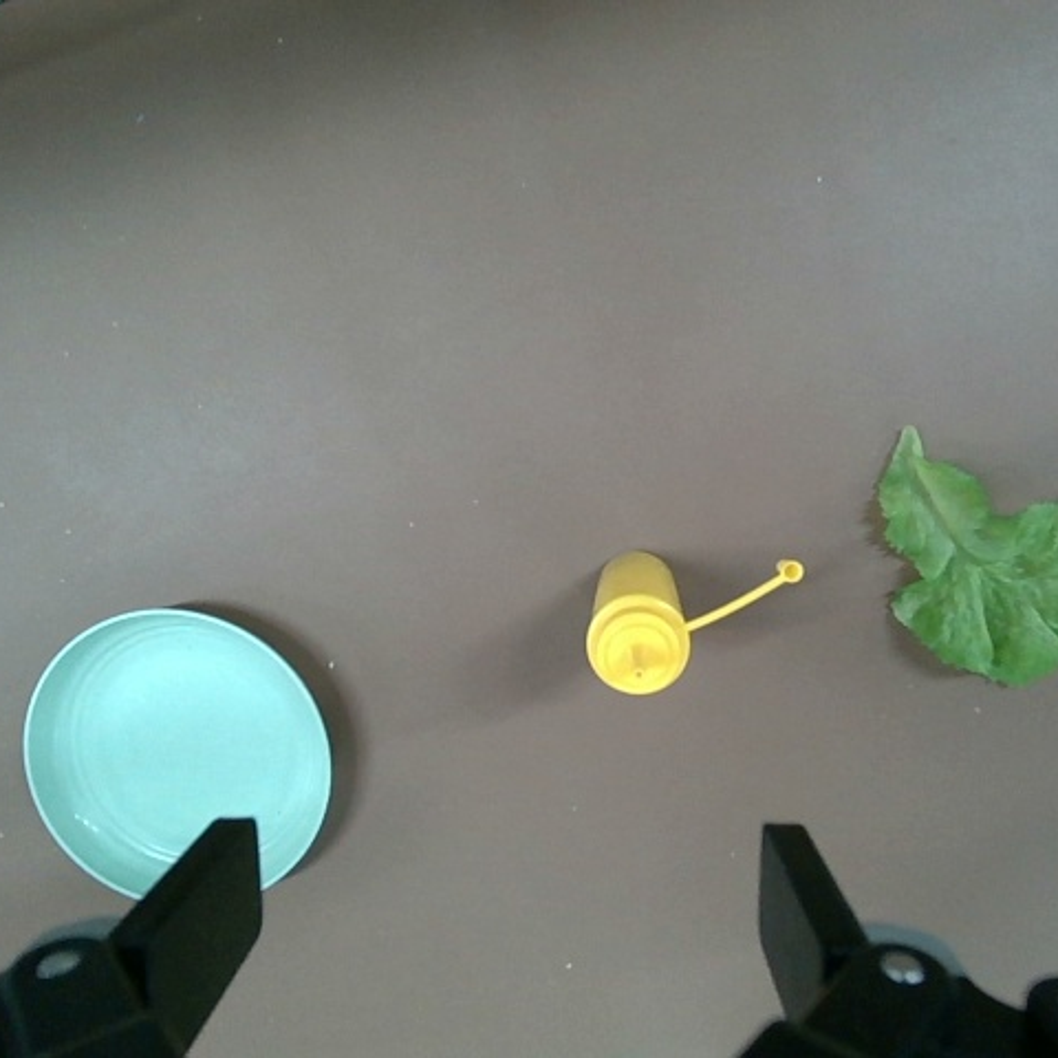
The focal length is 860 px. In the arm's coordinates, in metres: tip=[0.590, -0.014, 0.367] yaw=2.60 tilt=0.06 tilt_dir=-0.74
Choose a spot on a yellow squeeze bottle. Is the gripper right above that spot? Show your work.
Yellow squeeze bottle: pixel (633, 629)
Where the gripper would land: (588, 567)
Error right in the picture ≈ 0.026 m
Error up in the picture ≈ -0.006 m
Picture right, in the arm's axes = (cos(yaw), sin(yaw)) = (cos(2.60), sin(2.60)) = (-0.857, 0.516)
Picture up, in the arm's axes = (-sin(yaw), cos(yaw)) = (-0.516, -0.857)
Move = error right × picture right + error up × picture up = 0.026 × (-0.857, 0.516) + (-0.006) × (-0.516, -0.857) = (-0.019, 0.019) m
New position = tip + move = (0.590, -0.014) + (-0.019, 0.019) = (0.571, 0.005) m
Length of the move = √((-0.019)² + 0.019²) = 0.027 m
Lined up (within 0.02 m)? 0.027 ≥ 0.02, so no
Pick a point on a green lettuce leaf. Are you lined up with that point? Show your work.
Green lettuce leaf: pixel (990, 580)
Where the gripper would land: (588, 567)
Error right in the picture ≈ 0.243 m
Error up in the picture ≈ -0.008 m
Picture right, in the arm's axes = (cos(yaw), sin(yaw)) = (cos(2.60), sin(2.60)) = (-0.857, 0.516)
Picture up, in the arm's axes = (-sin(yaw), cos(yaw)) = (-0.516, -0.857)
Move = error right × picture right + error up × picture up = 0.243 × (-0.857, 0.516) + (-0.008) × (-0.516, -0.857) = (-0.204, 0.132) m
New position = tip + move = (0.590, -0.014) + (-0.204, 0.132) = (0.386, 0.118) m
Length of the move = √((-0.204)² + 0.132²) = 0.243 m
Lined up (within 0.02 m)? 0.243 ≥ 0.02, so no
